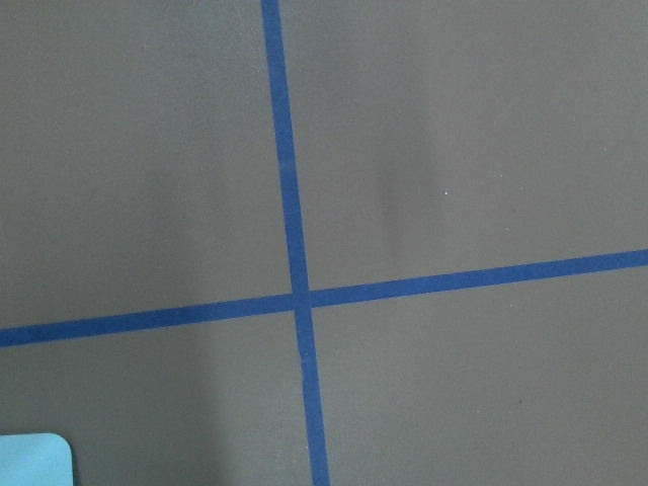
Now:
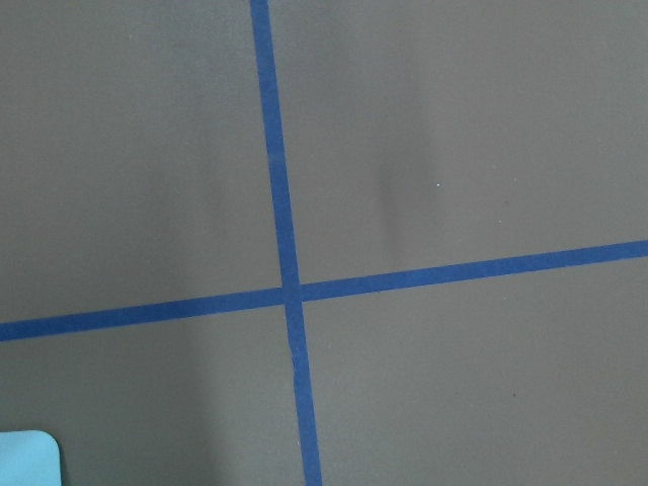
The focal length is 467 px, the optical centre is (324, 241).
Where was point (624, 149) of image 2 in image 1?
[630, 158]
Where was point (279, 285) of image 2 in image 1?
[290, 291]
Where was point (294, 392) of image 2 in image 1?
[302, 397]
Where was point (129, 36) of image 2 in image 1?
[143, 46]
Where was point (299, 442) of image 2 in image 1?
[307, 447]
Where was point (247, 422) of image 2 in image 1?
[256, 426]
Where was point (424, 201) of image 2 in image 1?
[432, 210]
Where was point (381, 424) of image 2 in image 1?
[388, 429]
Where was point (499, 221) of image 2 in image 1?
[506, 229]
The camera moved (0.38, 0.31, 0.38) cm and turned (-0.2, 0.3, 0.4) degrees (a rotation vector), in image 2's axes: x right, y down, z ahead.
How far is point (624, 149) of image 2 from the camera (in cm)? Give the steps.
Match in image 1: (630, 158)
Lens distortion: small
With the camera's turn undone = (630, 158) rotated by (0.2, -0.3, -0.4) degrees = (626, 154)
Disparity in y = 154 − 149 = 5 px, too small to triangulate
Depth ≈ 28.6 cm
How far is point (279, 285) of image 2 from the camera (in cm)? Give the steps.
Match in image 1: (290, 291)
Lens distortion: small
With the camera's turn undone = (290, 291) rotated by (0.2, -0.3, -0.4) degrees = (288, 290)
Disparity in x = 288 − 279 = 9 px, too small to triangulate
Depth ≈ 26.8 cm
